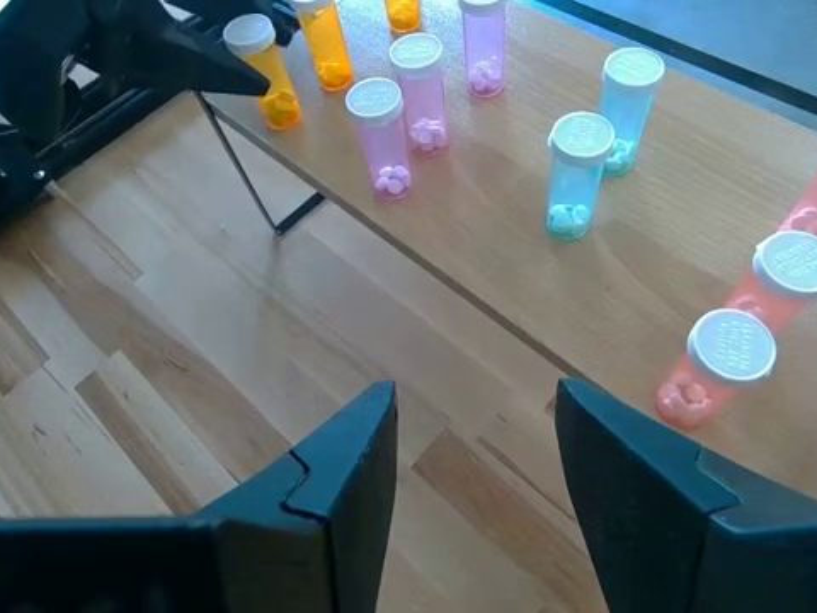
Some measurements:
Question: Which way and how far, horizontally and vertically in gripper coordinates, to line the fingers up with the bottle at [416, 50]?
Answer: Move 19 millimetres to the left and 79 millimetres up.

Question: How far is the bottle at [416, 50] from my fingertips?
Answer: My estimate: 217 millimetres.

